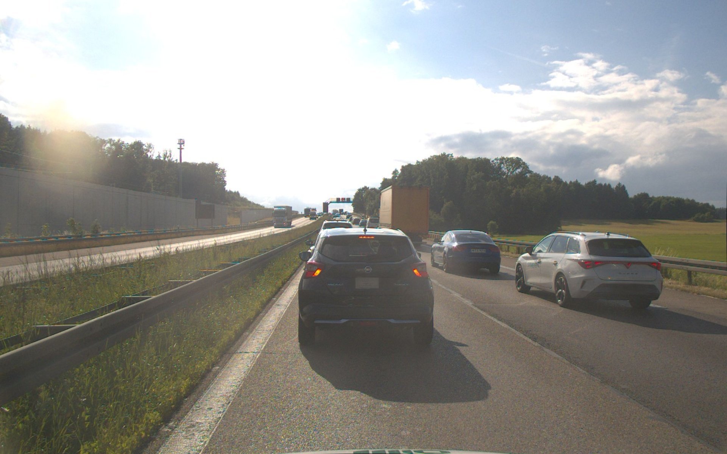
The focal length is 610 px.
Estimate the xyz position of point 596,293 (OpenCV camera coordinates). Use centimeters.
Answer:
(412, 122, 1112)

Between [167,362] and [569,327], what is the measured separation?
6192 millimetres

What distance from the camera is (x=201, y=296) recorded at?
28.9 ft

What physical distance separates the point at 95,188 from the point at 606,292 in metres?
61.1

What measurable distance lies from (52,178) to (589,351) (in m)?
54.9

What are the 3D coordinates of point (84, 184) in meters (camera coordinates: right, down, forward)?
(-27.99, -3.68, 60.00)

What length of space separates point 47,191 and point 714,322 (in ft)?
177

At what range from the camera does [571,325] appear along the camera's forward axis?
31.5 ft

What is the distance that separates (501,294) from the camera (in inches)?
543

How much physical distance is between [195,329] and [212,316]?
2.00 ft

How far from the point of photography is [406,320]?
7389mm

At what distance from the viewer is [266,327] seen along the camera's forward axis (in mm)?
9110

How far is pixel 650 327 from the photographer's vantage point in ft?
31.4

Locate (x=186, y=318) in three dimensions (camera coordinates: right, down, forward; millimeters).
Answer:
(-2266, 1124, 7589)

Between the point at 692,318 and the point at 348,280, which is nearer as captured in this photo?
the point at 348,280

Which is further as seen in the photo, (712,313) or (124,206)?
(124,206)

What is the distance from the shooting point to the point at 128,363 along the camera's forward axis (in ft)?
17.4

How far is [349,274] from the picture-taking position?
7360 mm

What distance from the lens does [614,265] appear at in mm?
11123

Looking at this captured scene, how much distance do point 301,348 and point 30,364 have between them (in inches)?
157

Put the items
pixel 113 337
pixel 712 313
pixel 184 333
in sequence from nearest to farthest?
pixel 113 337 → pixel 184 333 → pixel 712 313

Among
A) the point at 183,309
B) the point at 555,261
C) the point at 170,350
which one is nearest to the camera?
the point at 170,350

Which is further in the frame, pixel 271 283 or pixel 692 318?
pixel 271 283
